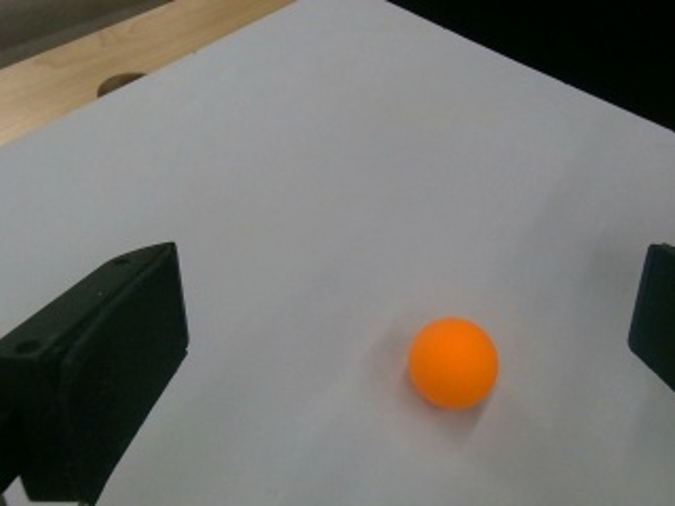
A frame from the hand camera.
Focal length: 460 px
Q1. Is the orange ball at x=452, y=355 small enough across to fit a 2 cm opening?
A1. no

